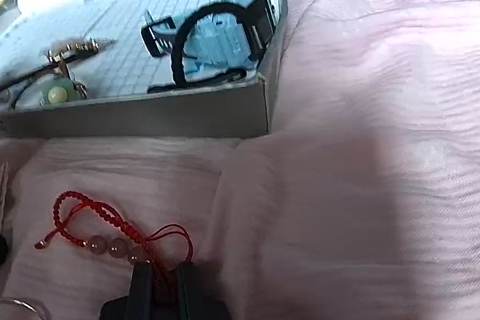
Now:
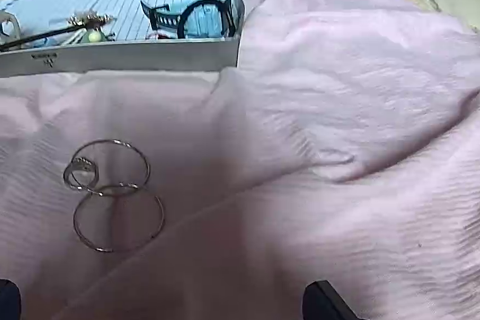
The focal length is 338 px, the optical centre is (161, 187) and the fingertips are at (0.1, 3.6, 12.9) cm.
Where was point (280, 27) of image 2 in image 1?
[351, 40]
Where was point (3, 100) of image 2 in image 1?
out of view
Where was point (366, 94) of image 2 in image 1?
out of view
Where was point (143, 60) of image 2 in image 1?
[115, 124]
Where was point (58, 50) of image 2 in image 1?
[4, 116]
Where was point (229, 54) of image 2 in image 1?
[251, 108]
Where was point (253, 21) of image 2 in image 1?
[307, 30]
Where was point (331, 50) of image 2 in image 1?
[439, 81]
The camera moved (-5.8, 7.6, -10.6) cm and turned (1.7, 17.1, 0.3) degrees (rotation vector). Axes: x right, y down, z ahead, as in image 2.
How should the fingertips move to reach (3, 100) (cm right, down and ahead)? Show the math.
Match in image 1: out of view, so can't triangulate
Depth ~ 25.7 cm
Right of the camera ~ -13.4 cm
Down from the camera ~ -7.4 cm
Offset = (right, down, depth) - fingertips = (-13.4, -7.4, 25.7) - (0.1, 3.6, 12.9) = (-13.5, -11.0, 12.8) cm
Would closing now pinch that exact spot? no
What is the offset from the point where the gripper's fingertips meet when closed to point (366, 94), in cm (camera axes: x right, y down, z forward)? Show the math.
Match in image 1: out of view, so can't triangulate
Depth ~ 22.7 cm
Right of the camera ~ 16.4 cm
Down from the camera ~ -7.4 cm
Offset = (right, down, depth) - fingertips = (16.4, -7.4, 22.7) - (0.1, 3.6, 12.9) = (16.3, -11.0, 9.8) cm
Would closing now pinch that exact spot? no
